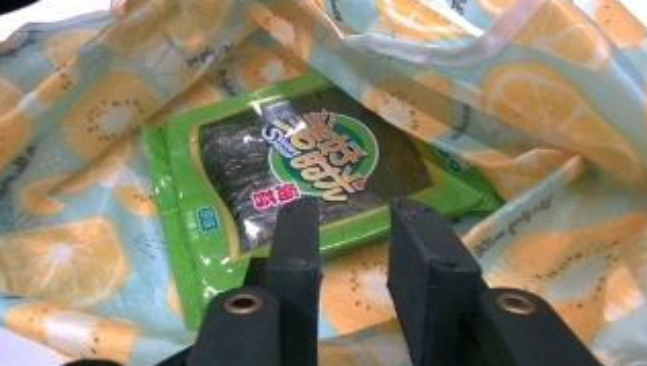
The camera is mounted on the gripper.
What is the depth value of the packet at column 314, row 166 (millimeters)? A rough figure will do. 204
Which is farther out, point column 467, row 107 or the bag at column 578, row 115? point column 467, row 107
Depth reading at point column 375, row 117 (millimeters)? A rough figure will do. 220
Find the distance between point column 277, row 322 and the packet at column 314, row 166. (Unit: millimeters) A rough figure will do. 141
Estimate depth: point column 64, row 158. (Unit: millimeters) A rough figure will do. 218
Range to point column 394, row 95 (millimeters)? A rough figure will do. 194
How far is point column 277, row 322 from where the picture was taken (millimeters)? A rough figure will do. 66
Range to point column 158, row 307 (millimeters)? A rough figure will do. 175
